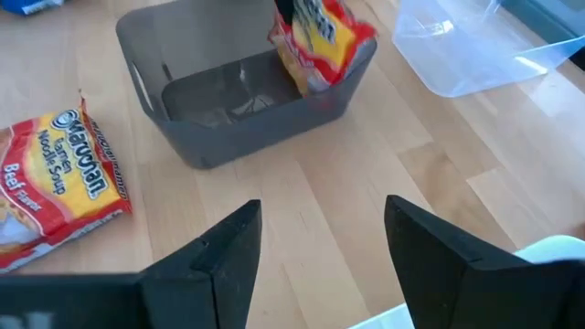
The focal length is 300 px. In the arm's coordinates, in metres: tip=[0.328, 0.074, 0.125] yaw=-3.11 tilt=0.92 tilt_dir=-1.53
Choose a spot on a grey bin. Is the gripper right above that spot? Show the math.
Grey bin: at (242, 100)
Going straight down, the gripper lands at: (310, 284)
Offset right in the picture ~ -0.066 m
Offset up in the picture ~ 0.183 m
Picture right, in the arm's axes = (cos(yaw), sin(yaw)) = (cos(-3.11), sin(-3.11)) = (-1.000, -0.032)
Picture up, in the arm's axes = (-sin(yaw), cos(yaw)) = (0.032, -1.000)
Move = offset right * picture right + offset up * picture up = -0.066 * (-1.000, -0.032) + 0.183 * (0.032, -1.000) = (0.072, -0.181) m
New position = tip + move = (0.328, 0.074) + (0.072, -0.181) = (0.400, -0.107) m
Distance to move = sqrt(0.072**2 + (-0.181)**2) = 0.195 m
Lined up (within 0.02 m)? 0.195 >= 0.02, so no
